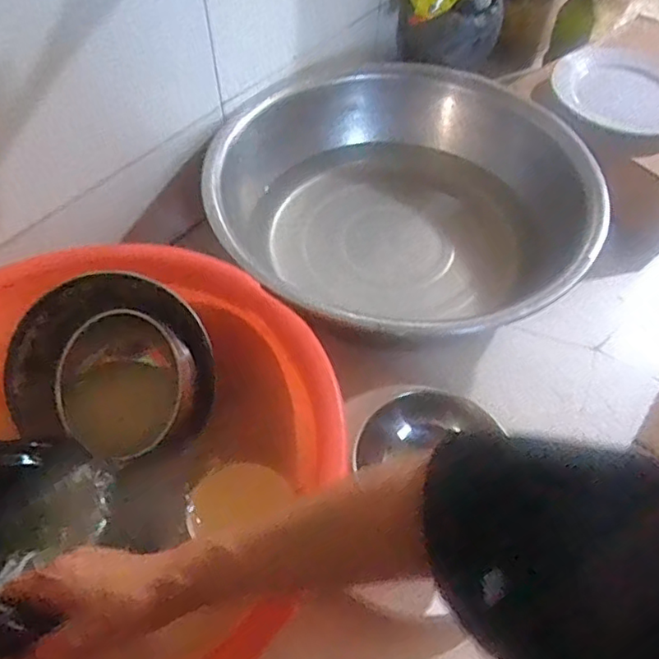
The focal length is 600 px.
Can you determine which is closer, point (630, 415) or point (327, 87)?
point (630, 415)

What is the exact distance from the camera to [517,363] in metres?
0.676

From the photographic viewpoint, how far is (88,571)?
15.04 inches

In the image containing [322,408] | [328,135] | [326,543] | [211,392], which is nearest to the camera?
[326,543]

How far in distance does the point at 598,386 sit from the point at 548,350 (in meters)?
0.067

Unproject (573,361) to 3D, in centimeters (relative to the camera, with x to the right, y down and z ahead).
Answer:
(28.0, 3.7, 68.6)

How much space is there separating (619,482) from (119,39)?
22.99 inches

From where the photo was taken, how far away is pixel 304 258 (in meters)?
0.759

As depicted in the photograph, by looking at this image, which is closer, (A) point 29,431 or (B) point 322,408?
(B) point 322,408

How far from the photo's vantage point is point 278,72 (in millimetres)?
775

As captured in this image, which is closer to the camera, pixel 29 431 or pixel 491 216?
pixel 29 431

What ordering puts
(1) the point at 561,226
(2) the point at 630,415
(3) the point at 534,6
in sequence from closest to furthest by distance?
(2) the point at 630,415, (1) the point at 561,226, (3) the point at 534,6

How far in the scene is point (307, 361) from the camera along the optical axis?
1.718 feet

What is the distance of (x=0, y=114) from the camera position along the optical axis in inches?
21.02

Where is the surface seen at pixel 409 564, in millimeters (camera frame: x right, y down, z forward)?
(44, 130, 331)

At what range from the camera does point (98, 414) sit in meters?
0.570

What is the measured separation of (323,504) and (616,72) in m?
0.789

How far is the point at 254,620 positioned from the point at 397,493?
15.1cm

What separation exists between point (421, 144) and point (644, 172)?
284 mm

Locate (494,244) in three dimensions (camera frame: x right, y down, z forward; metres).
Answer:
(0.218, -0.113, 0.790)

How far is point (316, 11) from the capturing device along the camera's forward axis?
0.773 meters

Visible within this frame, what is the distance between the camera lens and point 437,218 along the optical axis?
823 mm

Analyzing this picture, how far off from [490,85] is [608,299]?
317 mm
